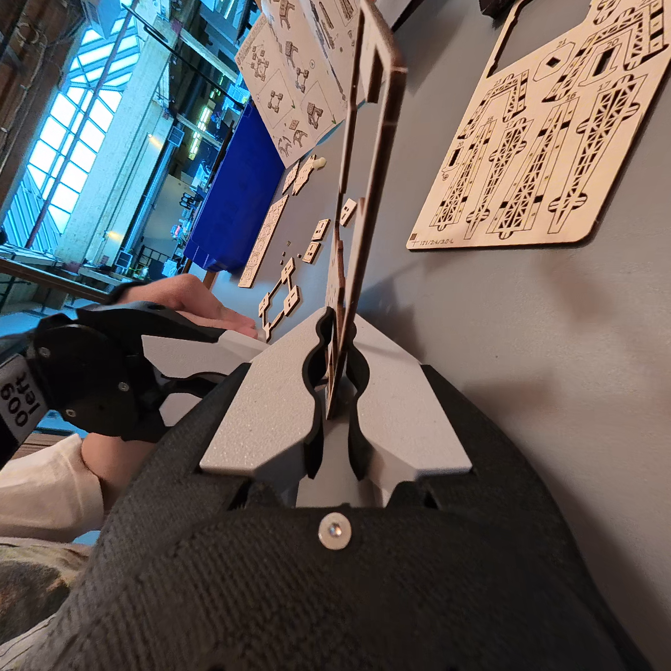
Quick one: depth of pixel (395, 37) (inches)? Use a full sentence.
The depth of pixel (395, 37) is 12.4 inches.
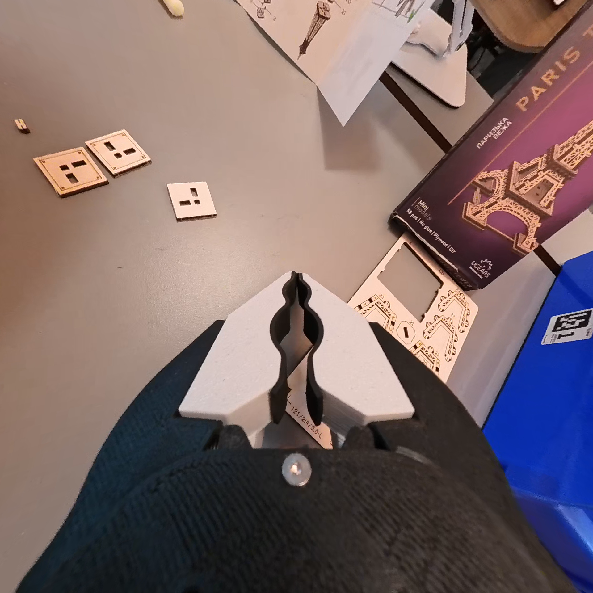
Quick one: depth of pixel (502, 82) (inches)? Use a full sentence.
The depth of pixel (502, 82) is 49.6 inches.
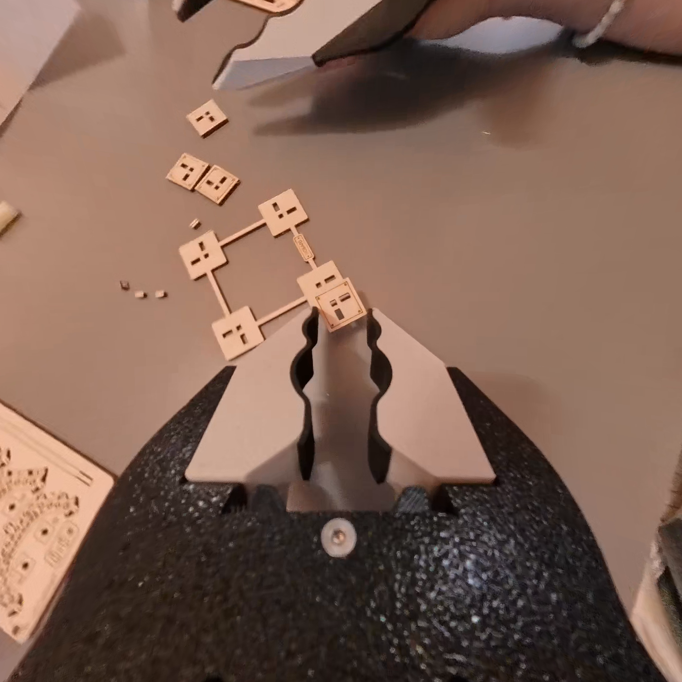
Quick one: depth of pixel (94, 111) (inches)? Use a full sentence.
The depth of pixel (94, 111) is 8.7 inches.
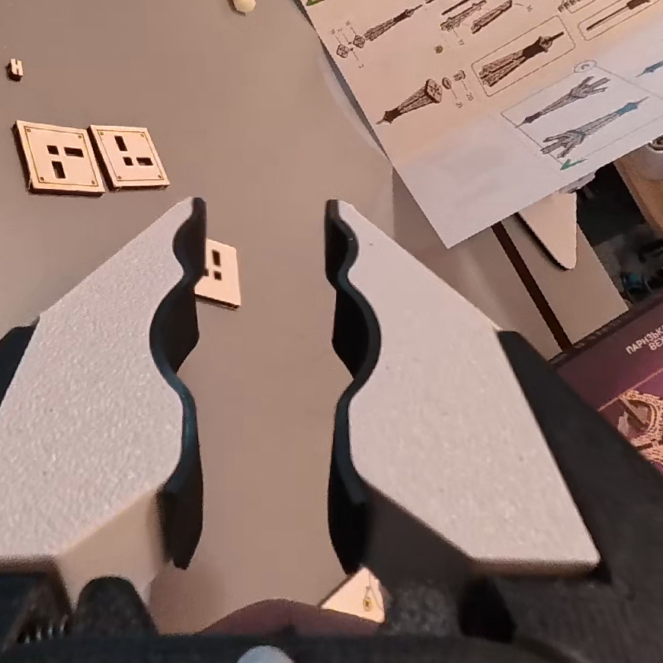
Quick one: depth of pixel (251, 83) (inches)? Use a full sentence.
The depth of pixel (251, 83) is 10.2 inches.
